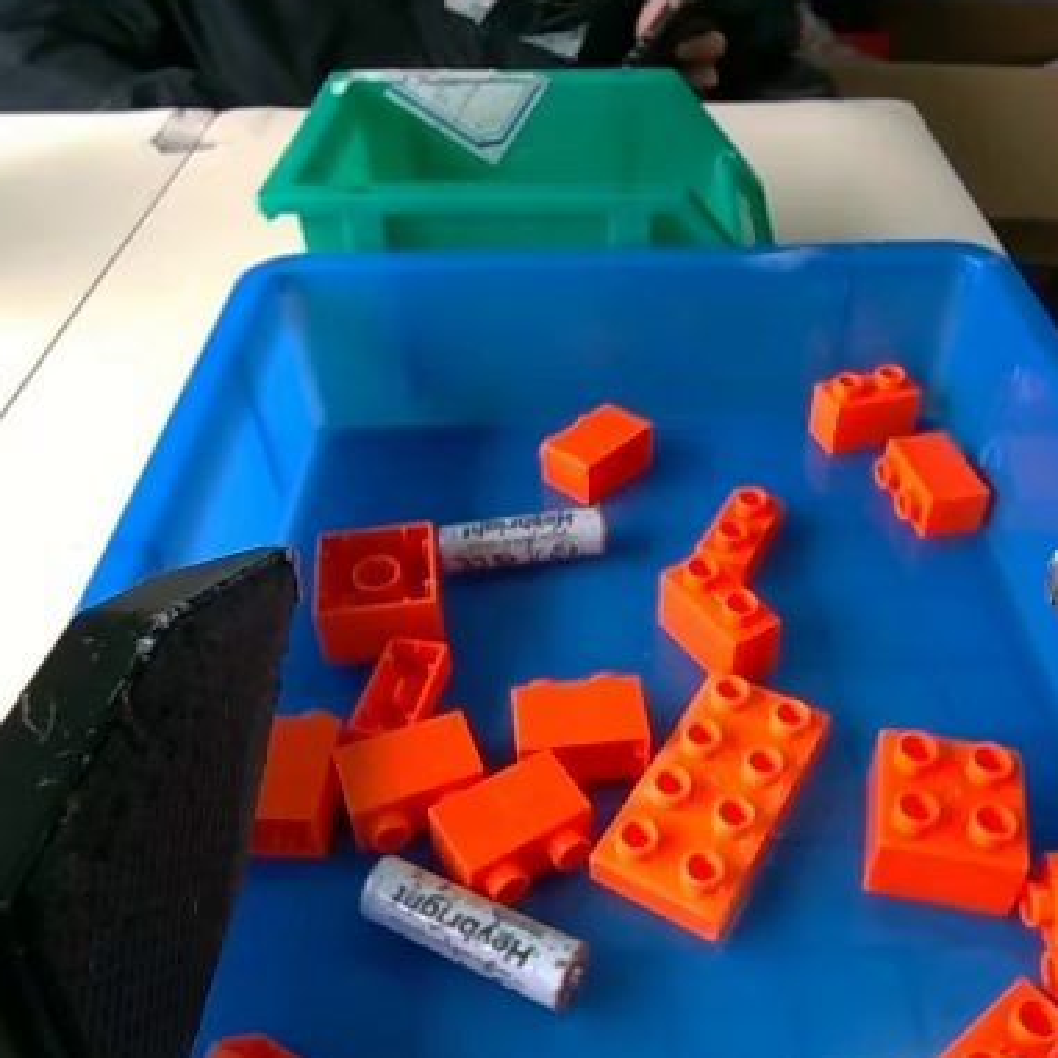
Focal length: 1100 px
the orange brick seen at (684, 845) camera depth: 0.224 m
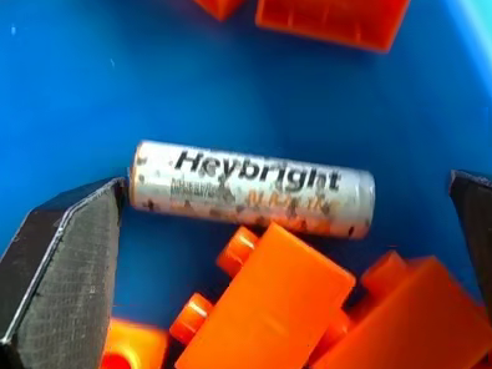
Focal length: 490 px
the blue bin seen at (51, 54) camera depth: 0.116 m
